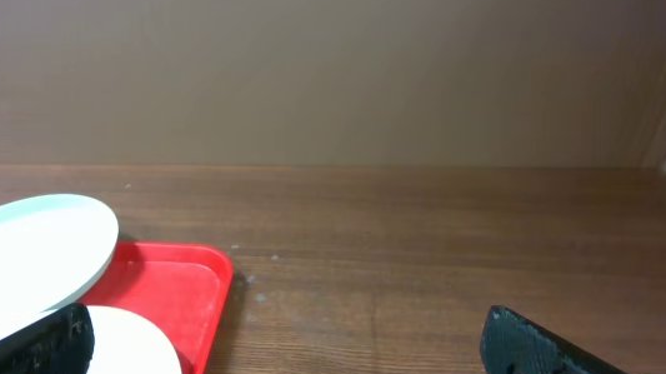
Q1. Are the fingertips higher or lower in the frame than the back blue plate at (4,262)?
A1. lower

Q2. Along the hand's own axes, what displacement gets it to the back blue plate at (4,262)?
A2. left: 28.6 cm, down: 17.6 cm, forward: 25.7 cm

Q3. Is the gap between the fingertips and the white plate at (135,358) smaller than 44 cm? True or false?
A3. true

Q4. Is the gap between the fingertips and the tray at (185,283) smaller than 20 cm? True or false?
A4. false

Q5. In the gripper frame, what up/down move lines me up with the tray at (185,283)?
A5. down: 18.3 cm

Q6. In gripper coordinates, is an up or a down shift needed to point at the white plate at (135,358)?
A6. down

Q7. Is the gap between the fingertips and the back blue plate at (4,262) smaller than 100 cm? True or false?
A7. true

